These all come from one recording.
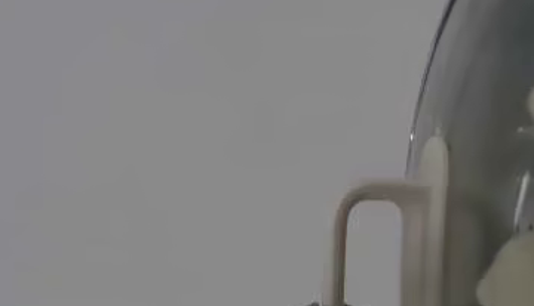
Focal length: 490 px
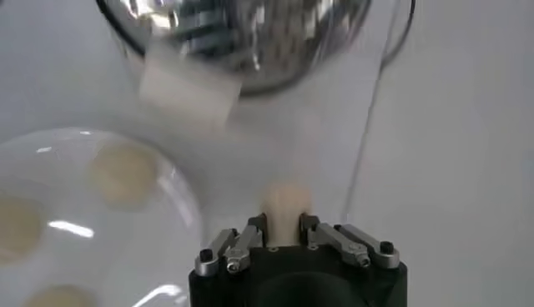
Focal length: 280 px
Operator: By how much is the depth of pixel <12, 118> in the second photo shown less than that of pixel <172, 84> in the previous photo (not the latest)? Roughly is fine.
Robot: 148 millimeters
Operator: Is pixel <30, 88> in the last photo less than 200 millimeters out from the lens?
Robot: no
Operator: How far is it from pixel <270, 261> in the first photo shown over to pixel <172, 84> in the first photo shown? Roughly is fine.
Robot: 203 millimeters
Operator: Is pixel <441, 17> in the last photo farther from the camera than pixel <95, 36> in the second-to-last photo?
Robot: yes
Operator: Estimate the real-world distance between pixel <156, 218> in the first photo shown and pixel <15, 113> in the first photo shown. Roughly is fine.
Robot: 176 millimeters
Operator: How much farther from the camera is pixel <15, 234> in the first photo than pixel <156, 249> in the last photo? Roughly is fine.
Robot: 68 millimeters
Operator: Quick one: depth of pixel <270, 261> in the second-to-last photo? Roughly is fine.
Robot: 481 millimeters
